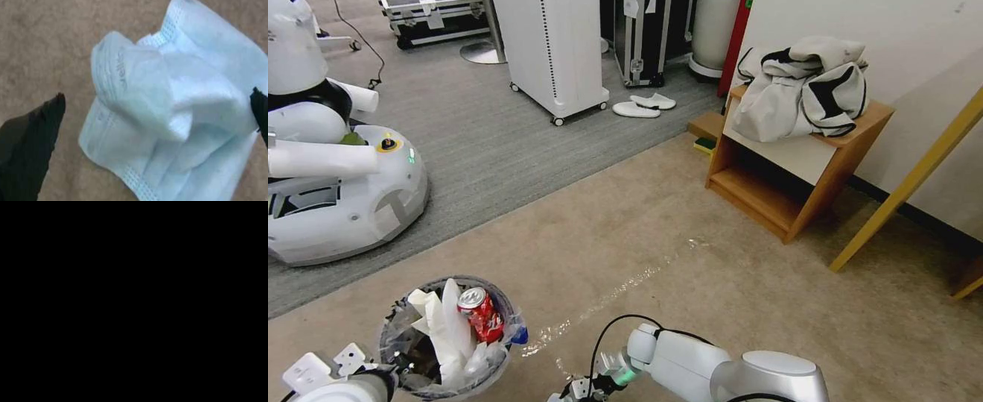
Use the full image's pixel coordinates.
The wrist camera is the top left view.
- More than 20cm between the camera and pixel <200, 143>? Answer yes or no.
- No
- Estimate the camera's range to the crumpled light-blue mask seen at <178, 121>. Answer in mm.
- 112mm
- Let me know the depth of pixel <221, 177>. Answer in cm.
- 12.3cm
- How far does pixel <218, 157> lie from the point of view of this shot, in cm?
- 12.5cm
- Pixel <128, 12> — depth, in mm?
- 178mm
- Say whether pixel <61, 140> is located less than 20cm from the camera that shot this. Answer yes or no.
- Yes
